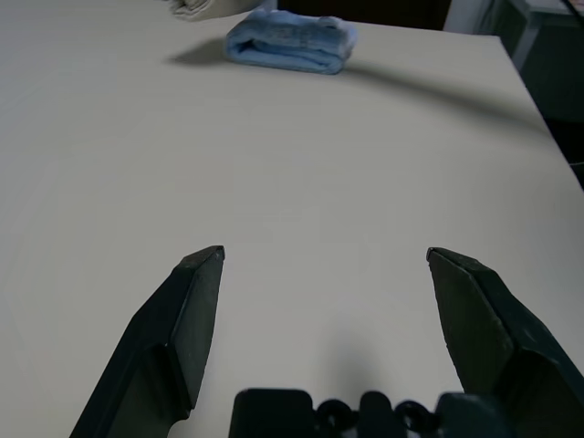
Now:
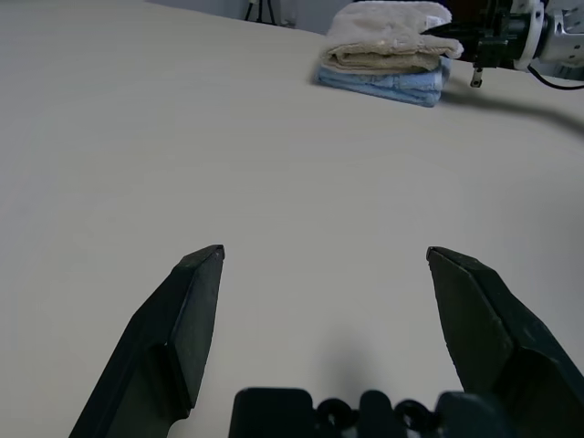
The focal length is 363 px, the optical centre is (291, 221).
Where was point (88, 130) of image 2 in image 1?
out of view
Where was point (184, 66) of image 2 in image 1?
[76, 51]
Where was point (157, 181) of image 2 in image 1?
[48, 190]
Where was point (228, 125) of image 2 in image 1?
[130, 115]
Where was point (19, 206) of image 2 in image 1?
out of view
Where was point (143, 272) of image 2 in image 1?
[34, 300]
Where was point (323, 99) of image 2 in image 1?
[234, 73]
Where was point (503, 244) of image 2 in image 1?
[419, 204]
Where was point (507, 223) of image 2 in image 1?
[423, 182]
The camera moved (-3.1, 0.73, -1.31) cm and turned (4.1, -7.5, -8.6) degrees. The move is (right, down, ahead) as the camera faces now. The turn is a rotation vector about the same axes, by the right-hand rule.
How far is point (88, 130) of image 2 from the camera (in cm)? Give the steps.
Match in image 1: out of view, so can't triangulate
Estimated depth ≈ 40.2 cm
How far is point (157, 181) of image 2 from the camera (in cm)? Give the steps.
Match in image 1: (48, 190)
Lens distortion: small
With the camera's turn undone = (48, 190) rotated by (-4.1, 7.5, 8.6) degrees = (117, 188)
Shift in x = 117 − 157 = -40 px
Pixels from centre = 117 − 291 = -174 px
Depth = (focal length × move right − pixels from centre × move ahead) / shift = (363 × (-3.1) − (-174) × (-1.31)) / (-40) = (-1125.3 − 227.94) / (-40) = -1353.24 / (-40) = 33.8 cm
